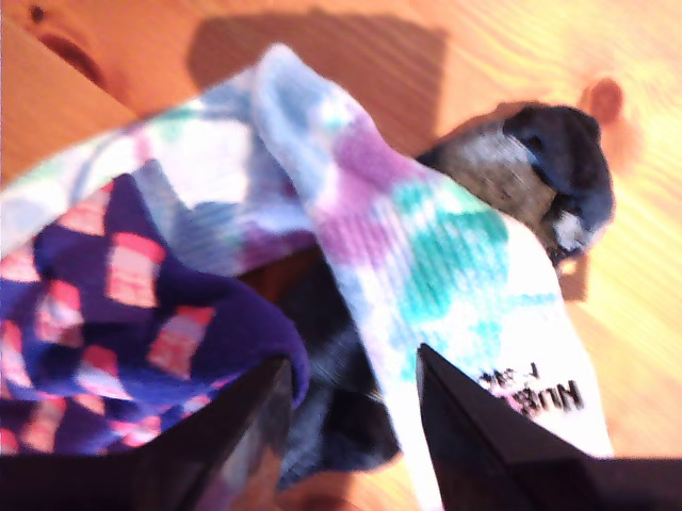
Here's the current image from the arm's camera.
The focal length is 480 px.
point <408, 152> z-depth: 0.19m
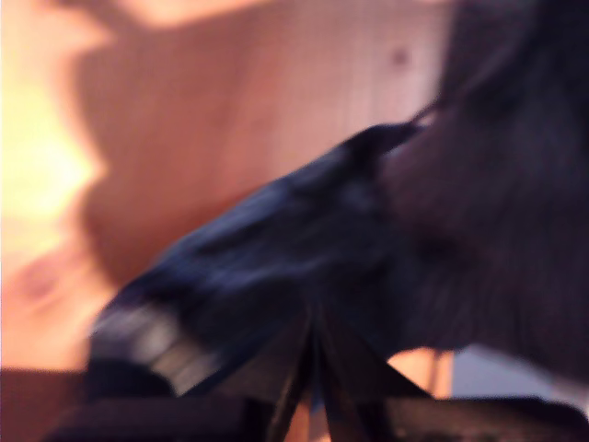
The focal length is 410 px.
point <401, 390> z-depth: 0.08m
